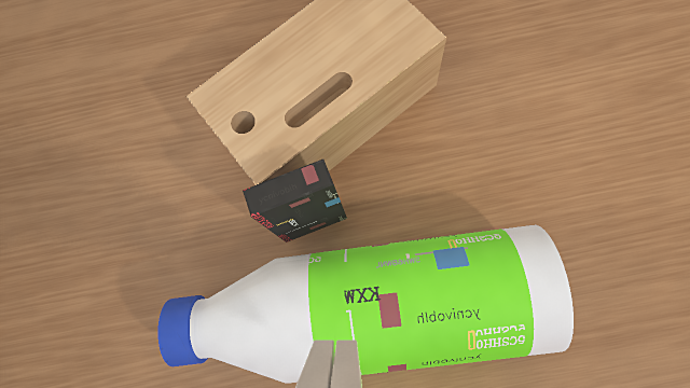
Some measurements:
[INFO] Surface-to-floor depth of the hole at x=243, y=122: 1.9 cm
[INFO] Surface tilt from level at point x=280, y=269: 47°
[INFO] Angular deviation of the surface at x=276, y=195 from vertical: 90°
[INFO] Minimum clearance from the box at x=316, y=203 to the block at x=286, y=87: 0.7 cm
